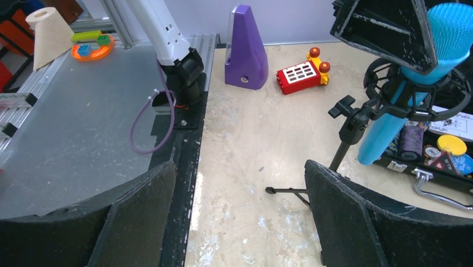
Estimate how much forward motion is left before the fingertips draw level with the bright blue microphone. Give it in cm. Roughly 12.6 cm ahead of the tips.
Is the bright blue microphone located at the right of the gripper, in this picture? yes
